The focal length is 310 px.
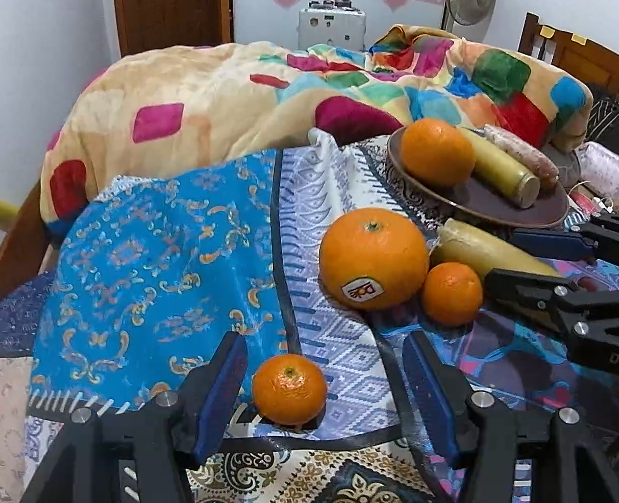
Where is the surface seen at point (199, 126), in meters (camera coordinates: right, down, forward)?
(-0.175, -0.197, 0.447)

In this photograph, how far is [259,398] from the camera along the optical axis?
4.81 inches

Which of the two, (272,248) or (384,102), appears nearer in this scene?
(272,248)

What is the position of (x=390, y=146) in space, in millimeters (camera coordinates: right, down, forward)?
(76, -101, 281)

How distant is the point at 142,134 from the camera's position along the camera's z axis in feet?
1.454

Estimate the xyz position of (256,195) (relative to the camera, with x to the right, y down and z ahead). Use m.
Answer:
(-0.043, -0.046, 0.249)

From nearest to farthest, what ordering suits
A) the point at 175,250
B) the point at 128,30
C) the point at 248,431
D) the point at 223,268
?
the point at 248,431
the point at 223,268
the point at 175,250
the point at 128,30

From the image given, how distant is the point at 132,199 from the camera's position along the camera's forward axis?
25.4 centimetres

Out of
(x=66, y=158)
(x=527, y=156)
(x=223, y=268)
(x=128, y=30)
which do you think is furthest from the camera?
(x=128, y=30)

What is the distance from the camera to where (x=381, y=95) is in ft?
1.758

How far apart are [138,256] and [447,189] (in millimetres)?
257

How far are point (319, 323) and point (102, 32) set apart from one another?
9.175 ft

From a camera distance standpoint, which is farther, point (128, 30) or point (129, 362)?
point (128, 30)

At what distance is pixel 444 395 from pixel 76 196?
2.036ft

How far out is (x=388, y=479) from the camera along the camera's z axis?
10.3cm

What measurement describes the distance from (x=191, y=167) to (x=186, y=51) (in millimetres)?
578

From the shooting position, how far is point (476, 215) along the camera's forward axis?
208 mm

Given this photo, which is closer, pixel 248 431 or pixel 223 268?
pixel 248 431

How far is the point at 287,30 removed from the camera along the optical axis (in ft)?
5.308

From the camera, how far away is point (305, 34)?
1.391 m

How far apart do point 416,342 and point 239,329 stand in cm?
9.8

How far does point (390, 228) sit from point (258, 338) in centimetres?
9.1

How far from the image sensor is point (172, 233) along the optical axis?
218mm
